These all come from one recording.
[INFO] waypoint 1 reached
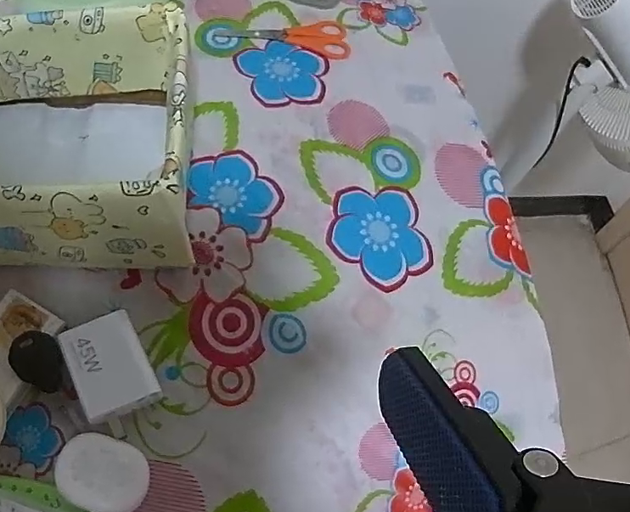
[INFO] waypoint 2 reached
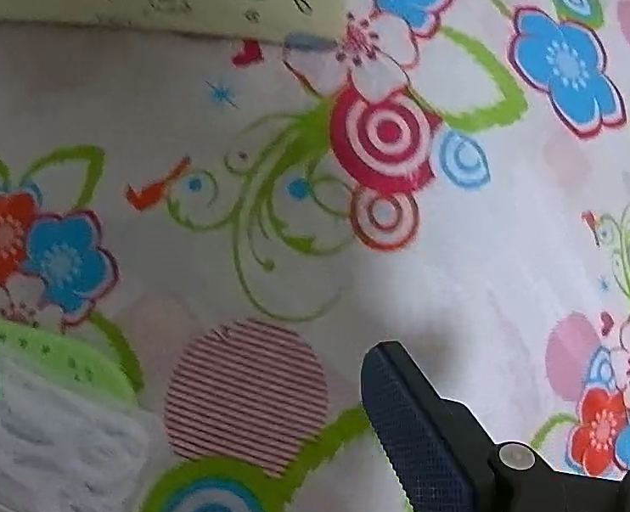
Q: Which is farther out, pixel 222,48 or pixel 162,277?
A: That would be pixel 222,48.
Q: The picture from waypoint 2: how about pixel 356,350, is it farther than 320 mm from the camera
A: no
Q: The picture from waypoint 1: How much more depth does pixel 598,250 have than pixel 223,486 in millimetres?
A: Estimated 1110 mm.
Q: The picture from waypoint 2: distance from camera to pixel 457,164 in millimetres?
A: The depth is 224 mm.
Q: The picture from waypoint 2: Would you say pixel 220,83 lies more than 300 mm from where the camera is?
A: no
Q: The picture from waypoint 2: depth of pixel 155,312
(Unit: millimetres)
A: Pixel 155,312 sits about 187 mm away.
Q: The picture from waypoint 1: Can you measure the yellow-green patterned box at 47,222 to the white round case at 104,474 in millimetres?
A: It comes to 146 mm.
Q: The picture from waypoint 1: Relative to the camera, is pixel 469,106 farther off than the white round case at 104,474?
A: yes
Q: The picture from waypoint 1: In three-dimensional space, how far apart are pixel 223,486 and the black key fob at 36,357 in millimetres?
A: Approximately 134 mm.
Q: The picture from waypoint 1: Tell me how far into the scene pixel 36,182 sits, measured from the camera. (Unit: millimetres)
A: I'd estimate 341 mm.
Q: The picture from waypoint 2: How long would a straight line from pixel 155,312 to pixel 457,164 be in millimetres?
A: roughly 142 mm
